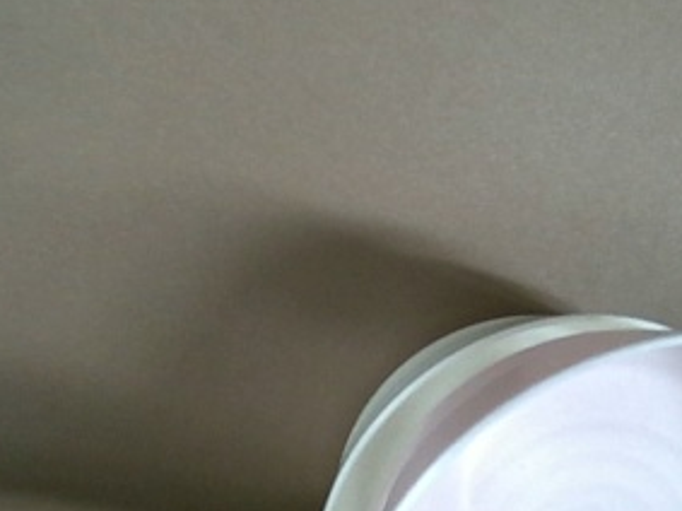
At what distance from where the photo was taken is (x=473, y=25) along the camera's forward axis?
0.23 m

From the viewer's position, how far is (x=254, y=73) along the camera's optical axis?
0.23 metres

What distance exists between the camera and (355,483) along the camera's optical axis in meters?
0.22

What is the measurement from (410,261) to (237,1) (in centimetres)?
7.3

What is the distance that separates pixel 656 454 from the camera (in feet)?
0.68

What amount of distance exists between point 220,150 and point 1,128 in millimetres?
49

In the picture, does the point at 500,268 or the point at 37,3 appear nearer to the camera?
the point at 37,3

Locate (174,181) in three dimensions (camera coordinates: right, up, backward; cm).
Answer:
(-3.9, 1.7, -22.6)

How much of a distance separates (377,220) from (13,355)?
93 millimetres

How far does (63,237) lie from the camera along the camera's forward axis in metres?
0.23

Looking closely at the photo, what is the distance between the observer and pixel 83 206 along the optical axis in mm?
224

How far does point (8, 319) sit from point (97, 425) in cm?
3.3

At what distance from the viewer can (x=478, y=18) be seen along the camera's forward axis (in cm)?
22.9

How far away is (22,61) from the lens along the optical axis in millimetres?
218

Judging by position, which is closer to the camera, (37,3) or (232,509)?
(37,3)

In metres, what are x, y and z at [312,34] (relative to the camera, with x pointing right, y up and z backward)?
(-0.006, 0.051, -0.225)
